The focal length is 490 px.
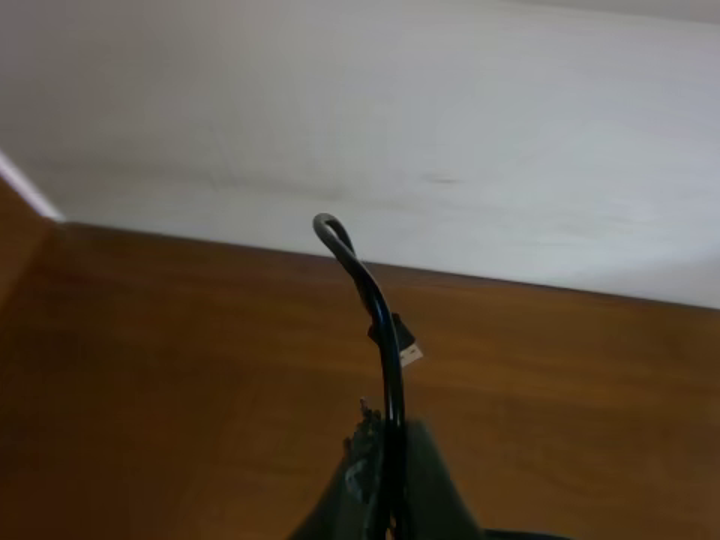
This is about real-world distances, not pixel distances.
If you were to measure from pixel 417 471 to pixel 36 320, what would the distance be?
2.250 feet

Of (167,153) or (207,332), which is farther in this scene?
(207,332)

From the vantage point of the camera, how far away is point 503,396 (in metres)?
0.54

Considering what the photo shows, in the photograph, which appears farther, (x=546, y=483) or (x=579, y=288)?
(x=579, y=288)

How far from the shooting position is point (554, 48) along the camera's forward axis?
1.143ft

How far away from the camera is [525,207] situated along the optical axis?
19.68 inches

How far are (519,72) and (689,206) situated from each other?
0.23 metres

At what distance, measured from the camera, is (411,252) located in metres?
0.61

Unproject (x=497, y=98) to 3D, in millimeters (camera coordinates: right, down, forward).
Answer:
(115, -143, 396)

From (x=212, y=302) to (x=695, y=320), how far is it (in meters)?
0.61

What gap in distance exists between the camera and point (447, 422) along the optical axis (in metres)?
0.53

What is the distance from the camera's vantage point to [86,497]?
20.26 inches

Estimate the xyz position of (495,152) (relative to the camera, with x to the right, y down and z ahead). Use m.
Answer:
(0.127, -0.110, 0.445)

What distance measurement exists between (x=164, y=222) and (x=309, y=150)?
0.28 metres

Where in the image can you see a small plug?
(405, 348)

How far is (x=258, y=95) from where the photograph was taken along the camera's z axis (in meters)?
0.45

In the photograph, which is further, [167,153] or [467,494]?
[167,153]

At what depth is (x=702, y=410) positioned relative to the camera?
52.0 centimetres
